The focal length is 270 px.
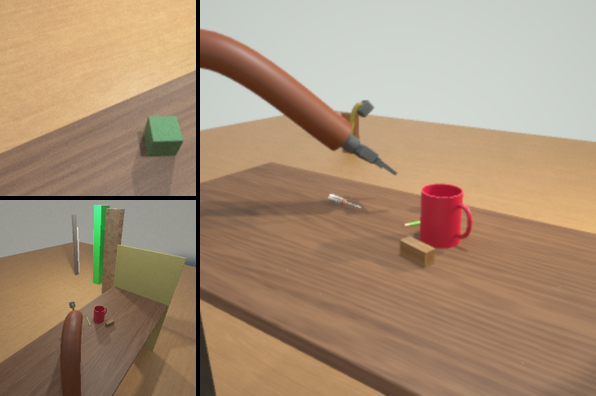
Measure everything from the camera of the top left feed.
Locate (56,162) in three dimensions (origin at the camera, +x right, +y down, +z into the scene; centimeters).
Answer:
(-4.0, 6.3, 26.7)

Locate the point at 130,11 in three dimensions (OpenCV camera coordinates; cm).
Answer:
(21.2, -56.7, 173.9)

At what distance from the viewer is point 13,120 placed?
3.758 ft

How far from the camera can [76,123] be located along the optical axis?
29.8cm

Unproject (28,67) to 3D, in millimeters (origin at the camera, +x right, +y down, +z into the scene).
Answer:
(-343, -151, 1355)

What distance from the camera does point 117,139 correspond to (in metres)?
0.286

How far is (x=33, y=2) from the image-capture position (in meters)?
1.751

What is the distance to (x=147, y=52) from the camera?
1.470 meters

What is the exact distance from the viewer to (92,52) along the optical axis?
145.3 cm

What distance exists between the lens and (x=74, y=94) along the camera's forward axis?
1251mm

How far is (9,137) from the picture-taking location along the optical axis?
1090 millimetres

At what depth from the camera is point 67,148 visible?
277 millimetres
